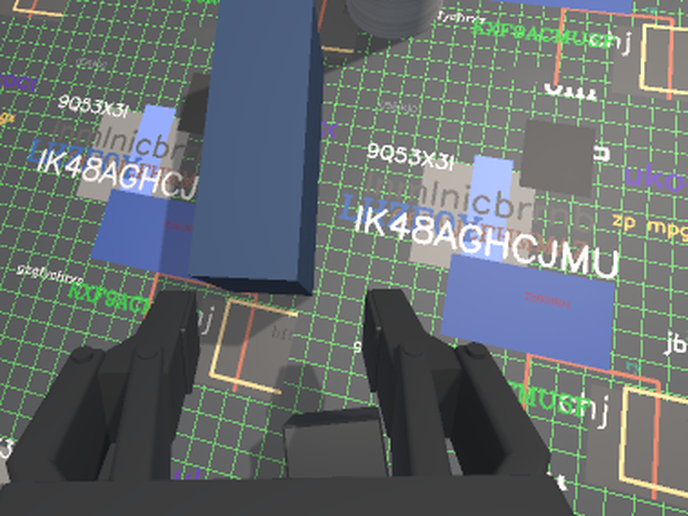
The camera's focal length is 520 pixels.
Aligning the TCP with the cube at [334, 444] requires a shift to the right.
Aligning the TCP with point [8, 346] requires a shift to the left.
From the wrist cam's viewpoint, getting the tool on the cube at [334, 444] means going down.
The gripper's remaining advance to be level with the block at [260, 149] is 4 cm.
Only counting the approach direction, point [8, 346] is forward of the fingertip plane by 6 cm.
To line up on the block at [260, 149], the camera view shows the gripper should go up.
